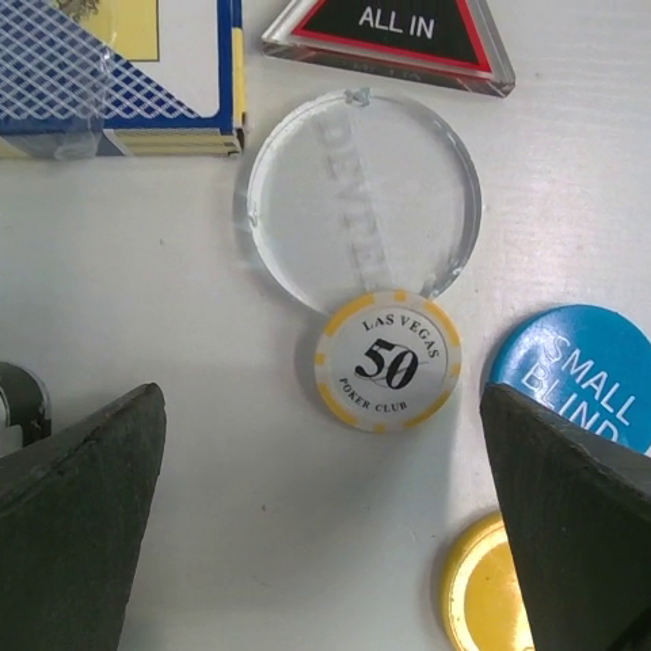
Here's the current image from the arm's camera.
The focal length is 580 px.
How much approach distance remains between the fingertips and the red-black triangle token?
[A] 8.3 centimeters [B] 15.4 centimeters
A
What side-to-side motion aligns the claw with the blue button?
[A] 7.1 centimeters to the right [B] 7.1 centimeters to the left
A
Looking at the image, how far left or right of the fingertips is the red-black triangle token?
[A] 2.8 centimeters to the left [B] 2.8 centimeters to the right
B
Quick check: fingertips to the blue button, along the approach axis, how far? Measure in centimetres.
1.5 centimeters
